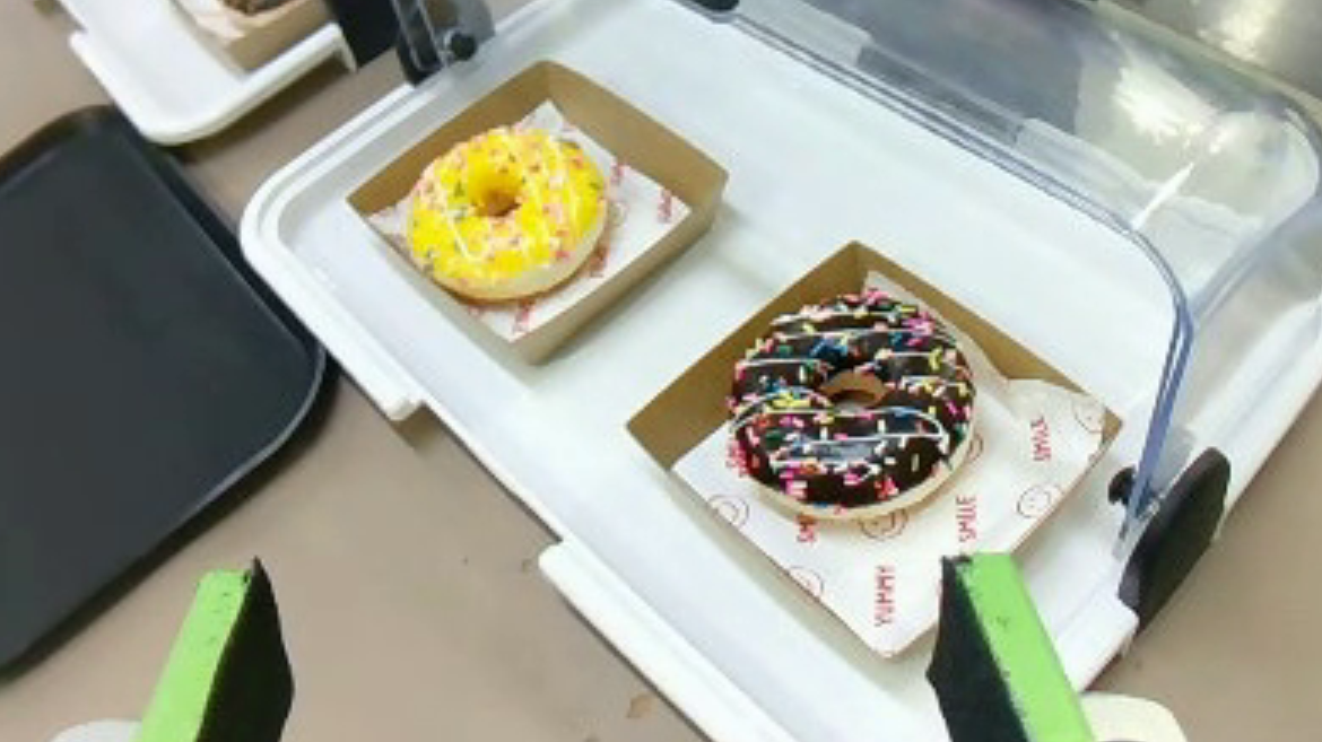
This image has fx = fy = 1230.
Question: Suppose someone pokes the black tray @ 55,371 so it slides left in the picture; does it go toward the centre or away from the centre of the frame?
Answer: away from the centre

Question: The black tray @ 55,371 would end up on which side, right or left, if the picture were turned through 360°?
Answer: left

